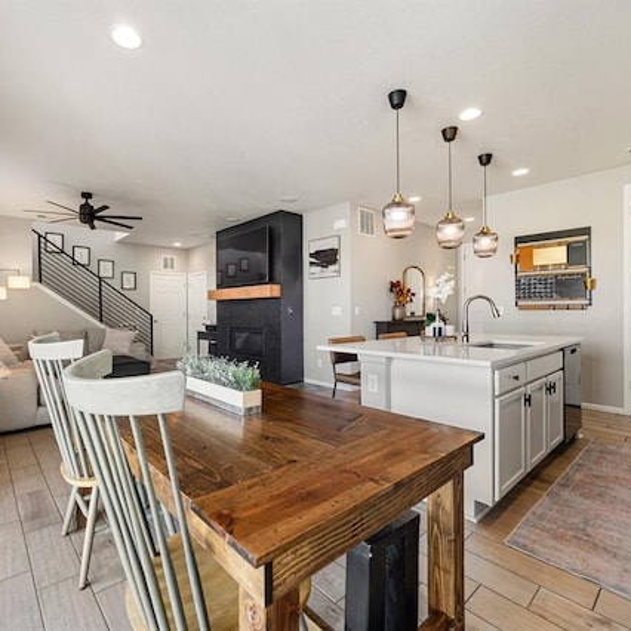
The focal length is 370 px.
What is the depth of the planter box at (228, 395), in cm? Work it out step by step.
Edge pixels: (186, 390), (262, 404)
Real size ≈ 29.9 cm
Size in pixels = √((262 − 186)² + (404 − 390)²) = 77 px
Distance = focal length × real size ÷ size in pixels = 370 × 29.9 ÷ 77 = 143.7 cm
